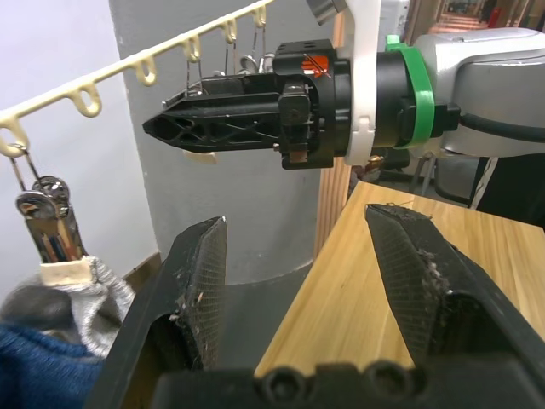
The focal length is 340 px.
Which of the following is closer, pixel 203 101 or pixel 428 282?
pixel 428 282

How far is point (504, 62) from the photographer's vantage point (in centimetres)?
14.4

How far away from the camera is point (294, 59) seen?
158 mm

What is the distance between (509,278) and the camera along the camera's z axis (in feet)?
1.33

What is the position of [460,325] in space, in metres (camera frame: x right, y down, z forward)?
(0.035, 0.023, 0.065)

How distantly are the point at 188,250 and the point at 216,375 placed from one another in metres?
0.03

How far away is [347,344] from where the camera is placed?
31.1 centimetres

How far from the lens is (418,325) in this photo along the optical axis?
0.07m

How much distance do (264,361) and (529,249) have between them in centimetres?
40.2

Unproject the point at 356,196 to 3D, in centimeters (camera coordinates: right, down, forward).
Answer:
(12.7, -1.4, 54.9)

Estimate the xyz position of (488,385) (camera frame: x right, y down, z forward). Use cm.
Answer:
(3.1, 2.7, 5.0)

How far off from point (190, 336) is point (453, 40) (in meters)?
0.17

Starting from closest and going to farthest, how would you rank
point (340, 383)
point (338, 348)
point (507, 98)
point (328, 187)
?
point (340, 383), point (507, 98), point (338, 348), point (328, 187)

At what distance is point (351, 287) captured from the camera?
370 mm

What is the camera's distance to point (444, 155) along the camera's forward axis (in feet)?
0.58

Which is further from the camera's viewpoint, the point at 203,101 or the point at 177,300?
the point at 203,101

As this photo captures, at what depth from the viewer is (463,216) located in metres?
0.51

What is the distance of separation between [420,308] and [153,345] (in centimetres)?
5.4

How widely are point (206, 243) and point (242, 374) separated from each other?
34 millimetres

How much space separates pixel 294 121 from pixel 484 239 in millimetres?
432

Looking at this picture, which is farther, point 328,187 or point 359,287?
point 328,187

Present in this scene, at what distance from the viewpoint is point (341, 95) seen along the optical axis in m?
0.16

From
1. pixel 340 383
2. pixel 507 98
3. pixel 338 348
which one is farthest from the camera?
pixel 338 348
